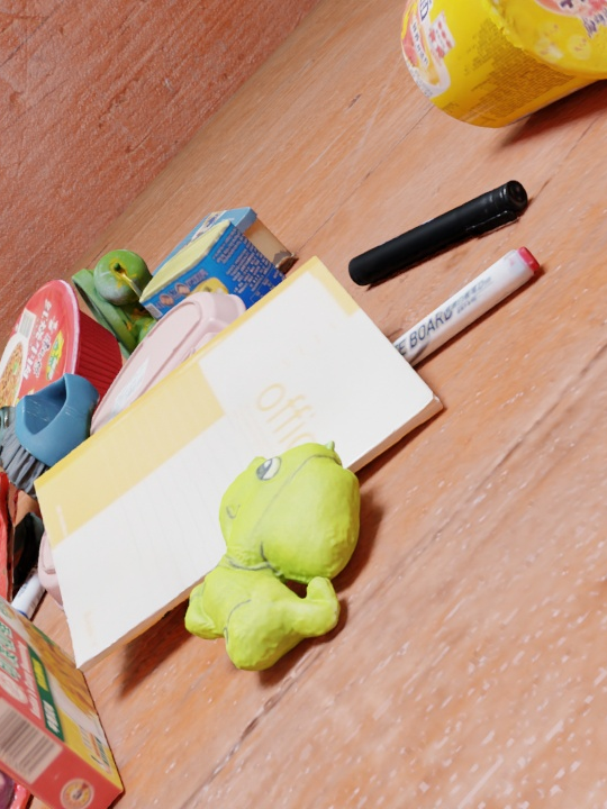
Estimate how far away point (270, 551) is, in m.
0.408
